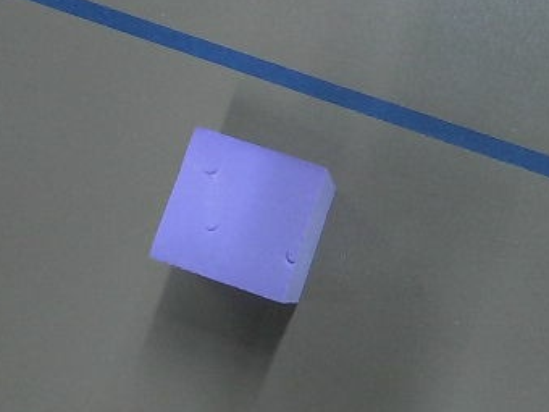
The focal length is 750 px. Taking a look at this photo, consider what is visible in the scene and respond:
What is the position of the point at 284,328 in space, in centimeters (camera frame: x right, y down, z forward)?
(0.5, 6.1, 36.9)

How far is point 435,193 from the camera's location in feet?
1.20

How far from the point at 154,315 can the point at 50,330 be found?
54mm

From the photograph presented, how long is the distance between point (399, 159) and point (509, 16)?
0.09 meters

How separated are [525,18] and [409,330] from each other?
16.8 cm

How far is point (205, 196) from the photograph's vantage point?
32.0cm

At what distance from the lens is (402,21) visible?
0.38m

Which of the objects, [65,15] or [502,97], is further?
[65,15]

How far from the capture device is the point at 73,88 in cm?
40.0

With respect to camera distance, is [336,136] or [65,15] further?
[65,15]

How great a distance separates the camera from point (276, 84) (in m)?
0.38

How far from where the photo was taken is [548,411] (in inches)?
13.65

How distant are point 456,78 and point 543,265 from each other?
103mm

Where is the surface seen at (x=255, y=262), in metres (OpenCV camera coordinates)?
(-0.008, 0.024, 0.313)

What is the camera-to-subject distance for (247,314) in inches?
14.66

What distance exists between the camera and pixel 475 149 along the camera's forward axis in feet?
1.20

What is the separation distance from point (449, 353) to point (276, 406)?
0.288 ft

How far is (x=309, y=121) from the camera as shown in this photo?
1.245ft

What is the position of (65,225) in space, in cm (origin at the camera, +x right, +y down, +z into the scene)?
(-10.7, 1.0, 39.1)

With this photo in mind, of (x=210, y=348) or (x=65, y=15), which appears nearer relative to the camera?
(x=210, y=348)
